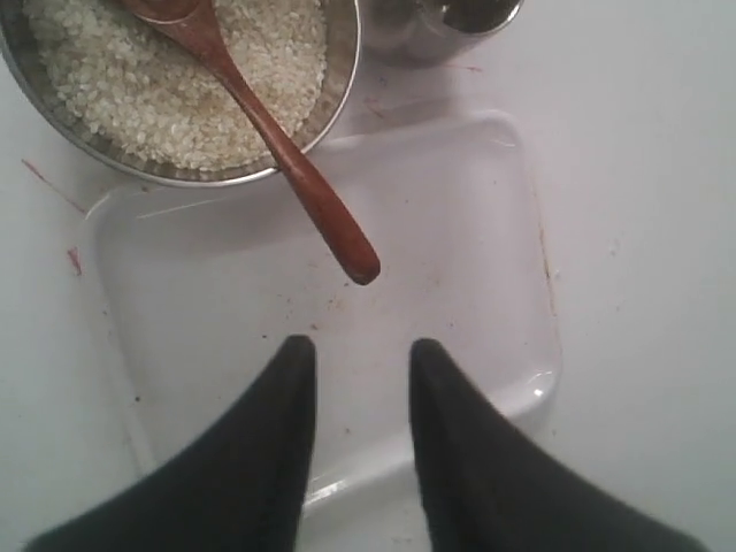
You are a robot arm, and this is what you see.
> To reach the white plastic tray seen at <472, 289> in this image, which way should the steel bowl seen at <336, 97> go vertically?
Down
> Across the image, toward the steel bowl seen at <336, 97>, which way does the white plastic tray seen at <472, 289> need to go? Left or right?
Left
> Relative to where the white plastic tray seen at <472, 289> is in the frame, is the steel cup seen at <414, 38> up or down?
Up
